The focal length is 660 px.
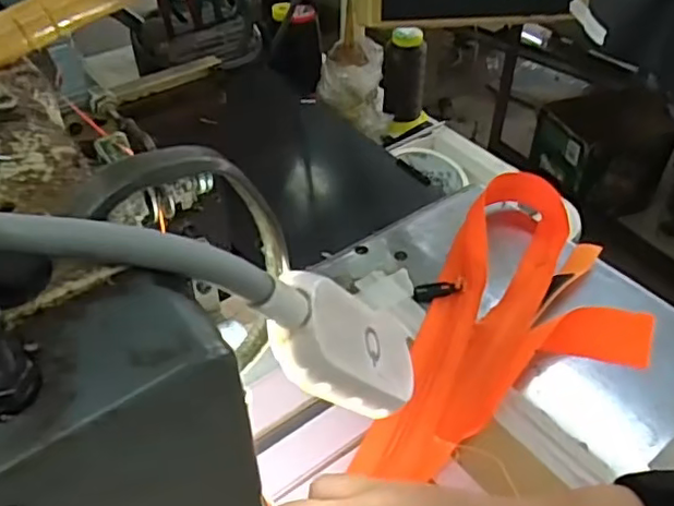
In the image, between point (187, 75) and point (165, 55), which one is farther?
point (165, 55)

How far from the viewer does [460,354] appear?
40.6 centimetres

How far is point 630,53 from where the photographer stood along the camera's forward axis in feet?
3.885

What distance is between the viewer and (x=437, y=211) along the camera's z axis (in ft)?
1.709

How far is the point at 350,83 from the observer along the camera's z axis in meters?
0.705

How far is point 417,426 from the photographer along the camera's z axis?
14.35 inches

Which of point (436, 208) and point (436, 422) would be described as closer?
point (436, 422)

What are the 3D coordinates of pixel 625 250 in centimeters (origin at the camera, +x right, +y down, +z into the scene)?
(59.9, -0.6, 137.2)

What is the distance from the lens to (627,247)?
4.496 feet

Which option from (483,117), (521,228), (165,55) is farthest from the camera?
(483,117)

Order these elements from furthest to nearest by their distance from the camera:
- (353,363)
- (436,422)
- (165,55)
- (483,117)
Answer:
(483,117)
(165,55)
(436,422)
(353,363)

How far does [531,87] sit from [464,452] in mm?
1864

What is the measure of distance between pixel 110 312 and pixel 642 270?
1.361 meters

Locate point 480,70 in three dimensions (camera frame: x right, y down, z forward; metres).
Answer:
(0.414, -0.528, 1.910)

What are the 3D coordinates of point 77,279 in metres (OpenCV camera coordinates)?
(-0.053, 0.006, 0.136)

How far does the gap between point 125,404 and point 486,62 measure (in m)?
2.076

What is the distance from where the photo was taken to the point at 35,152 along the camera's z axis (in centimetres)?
16.9

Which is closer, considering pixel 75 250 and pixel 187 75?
pixel 75 250

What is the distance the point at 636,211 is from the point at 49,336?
170.6 cm

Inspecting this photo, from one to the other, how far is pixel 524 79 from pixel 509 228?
1688 mm

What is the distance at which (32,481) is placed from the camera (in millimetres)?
115

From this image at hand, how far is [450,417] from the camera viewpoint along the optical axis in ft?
1.217

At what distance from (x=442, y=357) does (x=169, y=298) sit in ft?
0.964
